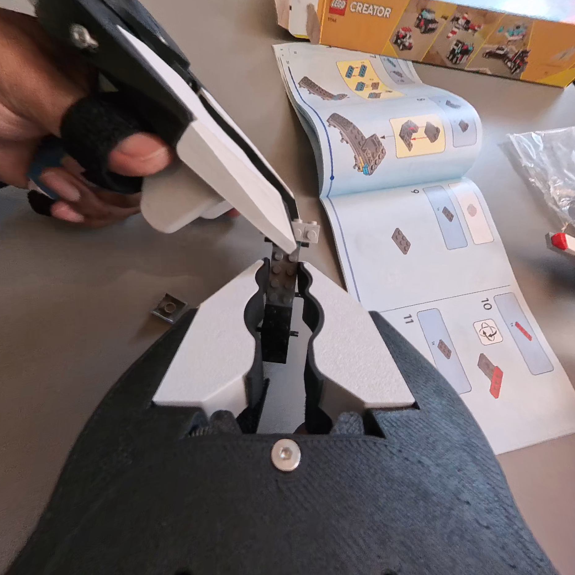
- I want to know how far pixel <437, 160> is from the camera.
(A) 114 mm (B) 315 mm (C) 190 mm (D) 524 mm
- C
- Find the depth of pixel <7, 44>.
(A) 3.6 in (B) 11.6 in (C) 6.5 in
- A
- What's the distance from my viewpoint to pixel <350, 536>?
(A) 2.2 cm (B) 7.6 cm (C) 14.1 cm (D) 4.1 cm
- D
